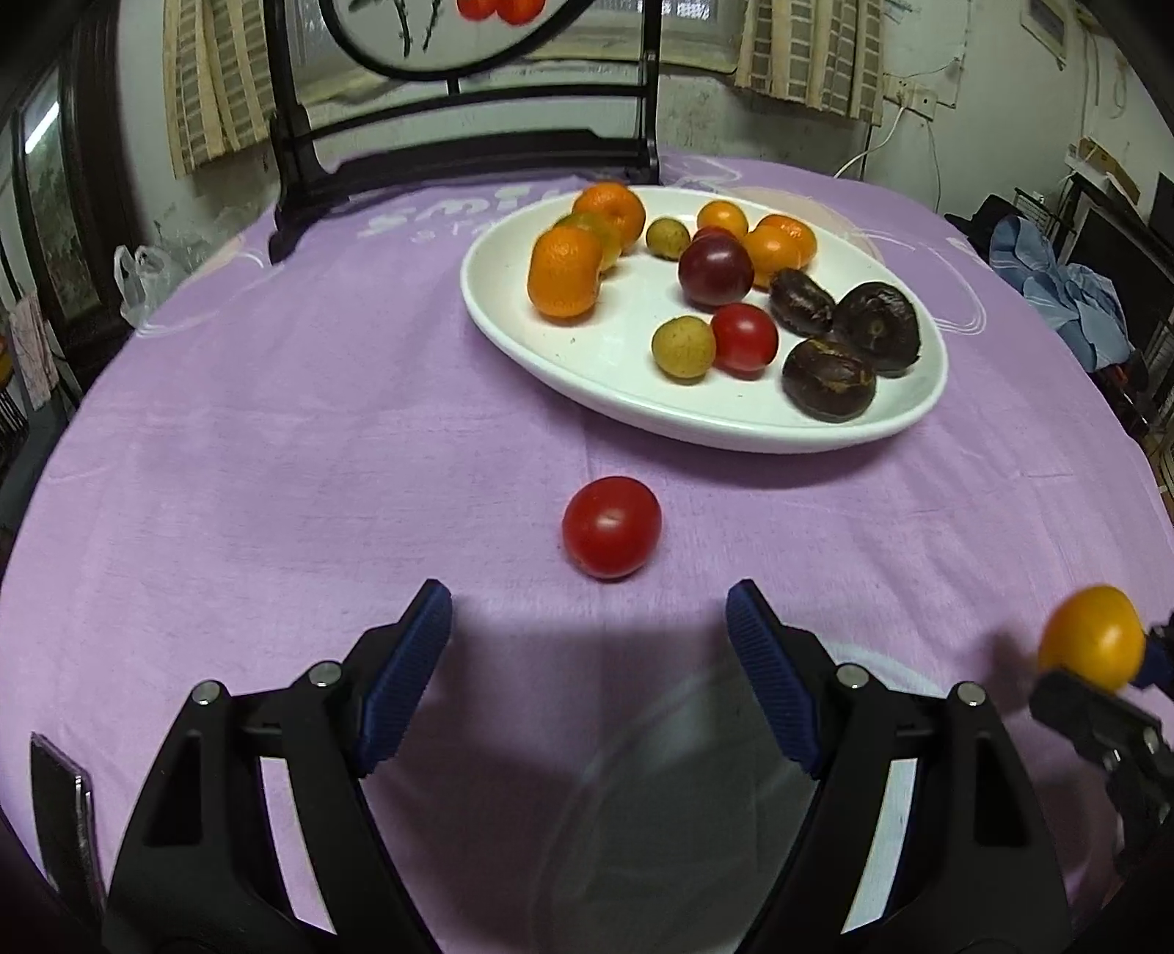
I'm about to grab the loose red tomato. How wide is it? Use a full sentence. A grasp on the loose red tomato requires a jaw opening of about 0.028 m.
